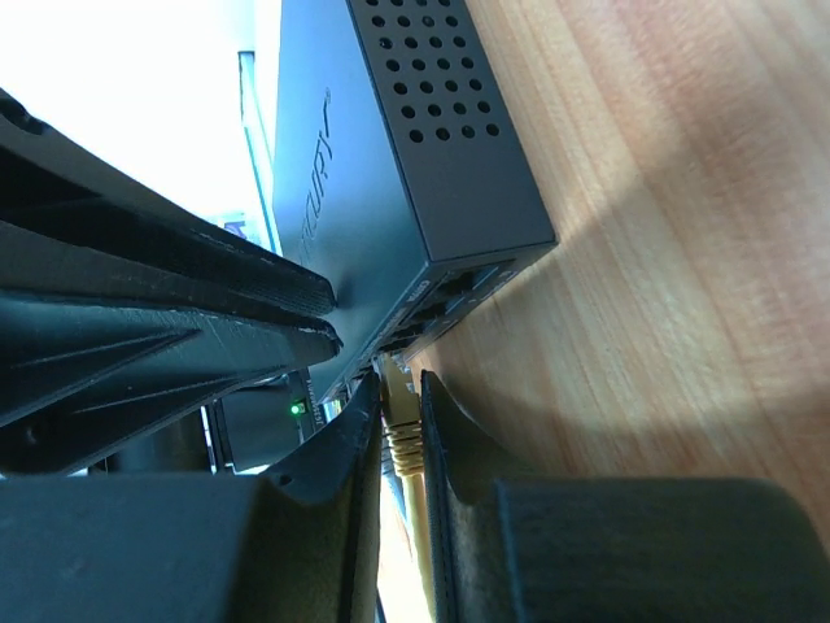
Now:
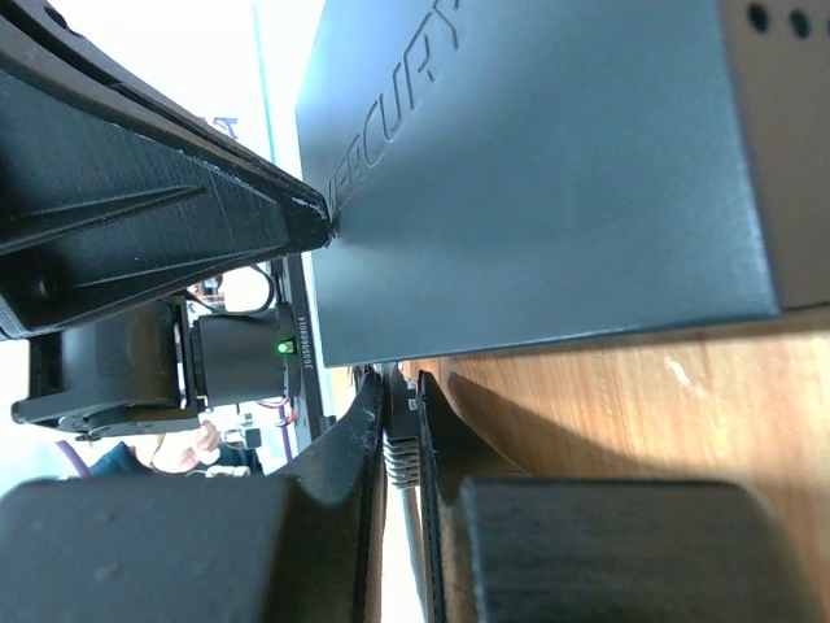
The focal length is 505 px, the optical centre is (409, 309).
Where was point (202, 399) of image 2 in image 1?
[230, 465]
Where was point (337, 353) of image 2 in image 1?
[320, 385]
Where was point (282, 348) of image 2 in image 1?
[295, 409]
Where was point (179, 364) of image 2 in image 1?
[207, 434]
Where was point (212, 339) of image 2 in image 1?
[233, 408]
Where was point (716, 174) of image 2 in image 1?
[402, 206]
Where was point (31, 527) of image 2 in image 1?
on the gripper
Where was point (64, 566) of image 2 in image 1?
on the gripper
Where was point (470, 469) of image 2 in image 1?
on the gripper
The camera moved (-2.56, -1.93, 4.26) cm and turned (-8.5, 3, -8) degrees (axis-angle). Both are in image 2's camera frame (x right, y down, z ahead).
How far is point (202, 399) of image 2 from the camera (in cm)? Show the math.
In image 1: (230, 465)
Lens distortion: small
Without the rotation = (230, 465) rotated by (8.5, -3, 8) degrees = (191, 361)
Shift in y = 361 - 399 = -38 px
Pixels from centre = 361 - 309 = 52 px
Depth = (focal length × move down - pixels from centre × move ahead) / shift = (505 × (-1.93) - 52 × 4.26) / (-38) = (-974.65 - 221.52) / (-38) = -1196.17 / (-38) = 31.5 cm
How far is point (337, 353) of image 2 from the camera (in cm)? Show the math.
In image 1: (320, 385)
Lens distortion: small
Without the rotation = (320, 385) rotated by (8.5, -3, 8) degrees = (289, 295)
Shift in y = 295 - 353 = -58 px
Pixels from centre = 295 - 309 = -14 px
Depth = (focal length × move down - pixels from centre × move ahead) / shift = (505 × (-1.93) - (-14) × 4.26) / (-58) = (-974.65 - (-59.64)) / (-58) = -915.01 / (-58) = 15.8 cm
